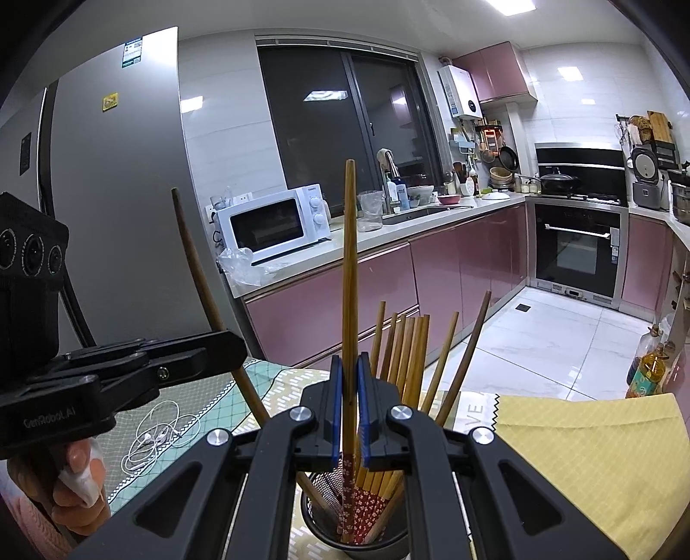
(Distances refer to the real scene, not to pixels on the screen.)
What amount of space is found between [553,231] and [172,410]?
2394 mm

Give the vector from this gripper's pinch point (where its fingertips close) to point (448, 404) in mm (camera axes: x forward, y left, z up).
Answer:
(28, -66, -33)

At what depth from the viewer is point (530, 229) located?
5.660ft

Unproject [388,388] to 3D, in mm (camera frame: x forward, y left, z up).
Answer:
(97, -16, -34)

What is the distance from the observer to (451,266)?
51.49 inches

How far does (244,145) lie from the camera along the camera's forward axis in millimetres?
1160

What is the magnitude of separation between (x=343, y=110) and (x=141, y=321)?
1.71 m

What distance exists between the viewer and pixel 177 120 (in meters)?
0.50

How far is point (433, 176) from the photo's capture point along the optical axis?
207.7cm

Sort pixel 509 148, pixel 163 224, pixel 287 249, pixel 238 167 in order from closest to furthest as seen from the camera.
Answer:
1. pixel 163 224
2. pixel 287 249
3. pixel 238 167
4. pixel 509 148

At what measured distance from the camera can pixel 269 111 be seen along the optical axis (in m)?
1.17

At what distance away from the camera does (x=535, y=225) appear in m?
1.68

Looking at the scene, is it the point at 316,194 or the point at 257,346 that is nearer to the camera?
the point at 257,346

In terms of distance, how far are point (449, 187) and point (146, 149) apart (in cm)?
213.1

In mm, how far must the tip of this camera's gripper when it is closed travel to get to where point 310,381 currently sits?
301

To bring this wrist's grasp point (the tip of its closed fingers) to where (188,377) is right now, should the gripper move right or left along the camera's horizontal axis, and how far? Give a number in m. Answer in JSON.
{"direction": "left", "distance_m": 0.066}

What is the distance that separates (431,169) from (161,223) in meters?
2.15

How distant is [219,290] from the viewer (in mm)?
692

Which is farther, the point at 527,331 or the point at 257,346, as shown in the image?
the point at 527,331

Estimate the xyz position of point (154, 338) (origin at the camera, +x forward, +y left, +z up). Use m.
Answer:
(0.610, 0.554, -0.113)

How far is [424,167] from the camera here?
2007 mm

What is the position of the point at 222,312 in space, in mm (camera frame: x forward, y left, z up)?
(712, 363, -39)

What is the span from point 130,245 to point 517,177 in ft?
9.08

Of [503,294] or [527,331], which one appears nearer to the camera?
[527,331]

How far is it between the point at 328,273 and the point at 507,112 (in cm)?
248.7

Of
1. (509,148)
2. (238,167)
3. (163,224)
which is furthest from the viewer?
(509,148)

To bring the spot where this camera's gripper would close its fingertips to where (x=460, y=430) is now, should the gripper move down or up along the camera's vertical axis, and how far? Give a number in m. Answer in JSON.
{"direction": "down", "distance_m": 0.119}
